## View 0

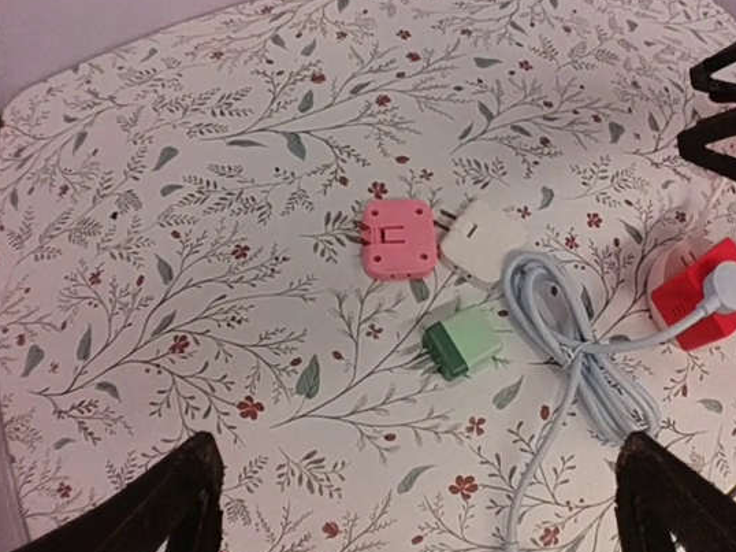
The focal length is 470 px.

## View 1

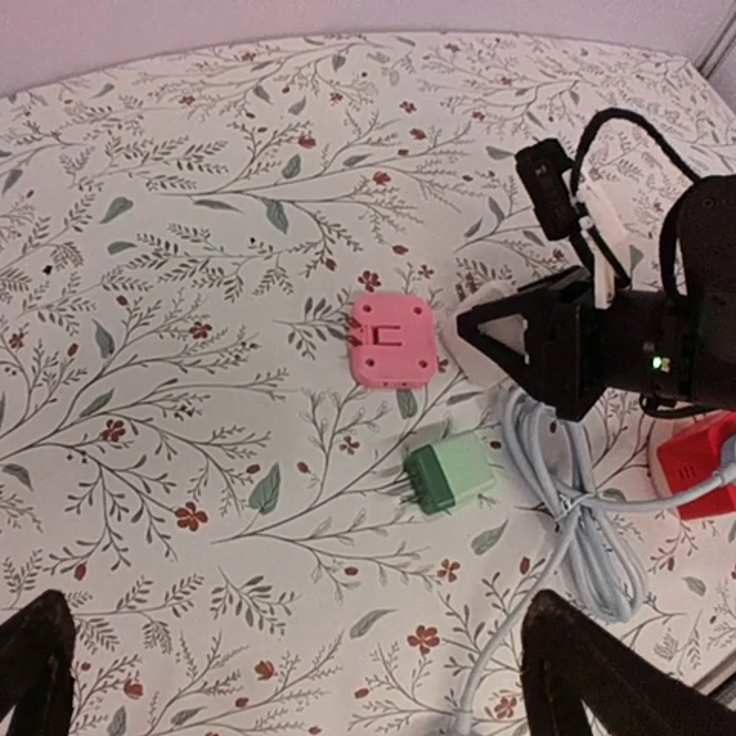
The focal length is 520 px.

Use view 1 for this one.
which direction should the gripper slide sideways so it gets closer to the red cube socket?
Right.
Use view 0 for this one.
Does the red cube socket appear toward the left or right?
Right.
